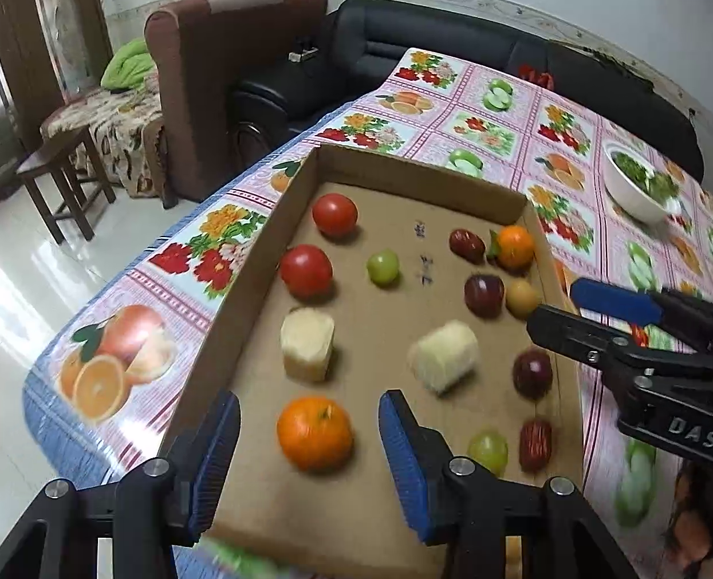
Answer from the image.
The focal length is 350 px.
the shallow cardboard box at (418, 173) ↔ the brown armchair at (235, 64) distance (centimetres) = 125.5
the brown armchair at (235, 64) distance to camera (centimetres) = 113.2
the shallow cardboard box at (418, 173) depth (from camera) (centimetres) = 30.1
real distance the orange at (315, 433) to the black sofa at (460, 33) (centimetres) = 161.4
